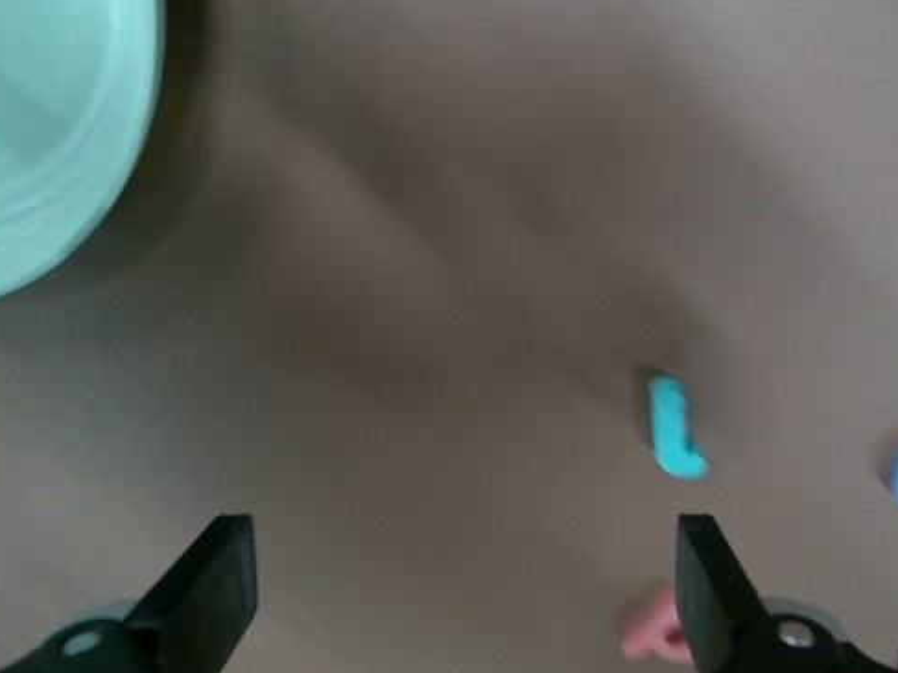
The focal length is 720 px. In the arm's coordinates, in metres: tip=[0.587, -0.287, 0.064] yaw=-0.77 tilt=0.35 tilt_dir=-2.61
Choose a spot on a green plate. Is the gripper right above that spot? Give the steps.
Green plate: pixel (8, 65)
Going straight down, the gripper lands at: (501, 361)
Offset right in the image: about -0.137 m
Offset up in the image: about 0.094 m
Image right, in the arm's axes = (cos(yaw), sin(yaw)) = (cos(-0.77), sin(-0.77)) = (0.718, -0.696)
Image up, in the arm's axes = (-sin(yaw), cos(yaw)) = (0.696, 0.718)
Move = offset right * image right + offset up * image up = -0.137 * (0.718, -0.696) + 0.094 * (0.696, 0.718) = (-0.033, 0.163) m
Target = tip + move = (0.587, -0.287) + (-0.033, 0.163) = (0.554, -0.124) m
Length of the move = sqrt((-0.033)^2 + 0.163^2) = 0.166 m
Lined up (within 0.02 m)? 0.166 >= 0.02, so no
